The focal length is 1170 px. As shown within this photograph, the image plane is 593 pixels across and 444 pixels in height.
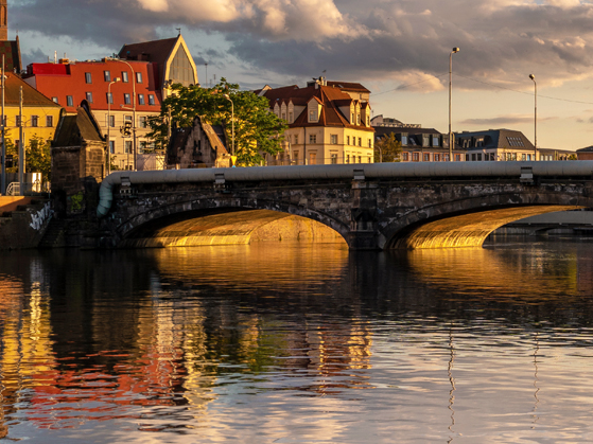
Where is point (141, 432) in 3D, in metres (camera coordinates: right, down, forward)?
(-2.20, 3.00, 16.47)

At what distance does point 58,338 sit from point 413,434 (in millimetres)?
13637

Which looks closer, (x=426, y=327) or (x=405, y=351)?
(x=405, y=351)

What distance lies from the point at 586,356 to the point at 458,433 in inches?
382

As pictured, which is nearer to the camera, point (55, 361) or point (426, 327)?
point (55, 361)

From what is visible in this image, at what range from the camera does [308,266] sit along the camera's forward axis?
6166 cm

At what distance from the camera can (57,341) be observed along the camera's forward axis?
2731 centimetres

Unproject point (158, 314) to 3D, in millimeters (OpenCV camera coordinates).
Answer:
(-4156, 2784, 34990)

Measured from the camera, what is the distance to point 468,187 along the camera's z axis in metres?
70.2

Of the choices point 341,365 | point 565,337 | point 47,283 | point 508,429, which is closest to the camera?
point 508,429

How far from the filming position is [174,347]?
2667 centimetres

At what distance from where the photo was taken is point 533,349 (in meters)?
26.7

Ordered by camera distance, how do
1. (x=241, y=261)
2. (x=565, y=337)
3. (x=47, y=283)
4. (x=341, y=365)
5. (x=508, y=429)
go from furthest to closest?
(x=241, y=261) > (x=47, y=283) > (x=565, y=337) > (x=341, y=365) > (x=508, y=429)

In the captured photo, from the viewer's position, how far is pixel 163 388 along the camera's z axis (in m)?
20.5

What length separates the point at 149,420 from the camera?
17.5m

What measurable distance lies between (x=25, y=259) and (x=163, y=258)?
30.9ft

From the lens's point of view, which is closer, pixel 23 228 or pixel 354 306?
pixel 354 306

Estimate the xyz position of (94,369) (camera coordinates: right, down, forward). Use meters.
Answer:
(-3.97, 2.91, 22.80)

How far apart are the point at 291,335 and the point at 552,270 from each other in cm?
3480

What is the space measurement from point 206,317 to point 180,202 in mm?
45530

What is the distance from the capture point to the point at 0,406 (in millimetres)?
18335

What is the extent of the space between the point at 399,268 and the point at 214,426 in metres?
42.7

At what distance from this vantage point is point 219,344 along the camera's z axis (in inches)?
1069
